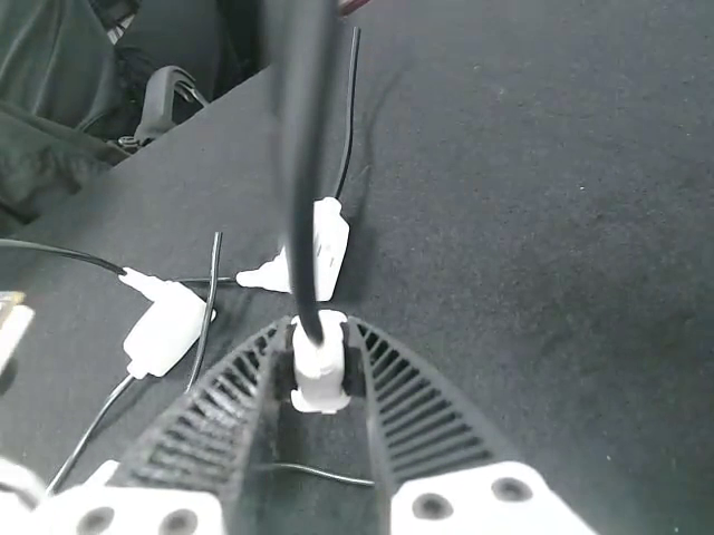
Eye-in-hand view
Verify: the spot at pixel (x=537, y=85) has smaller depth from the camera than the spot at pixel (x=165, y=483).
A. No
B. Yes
A.
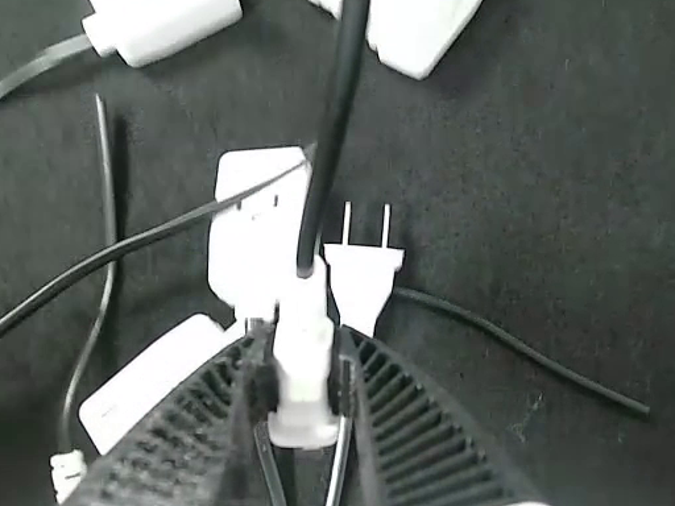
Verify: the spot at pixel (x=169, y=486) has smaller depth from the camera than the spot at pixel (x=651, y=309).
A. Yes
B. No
A.
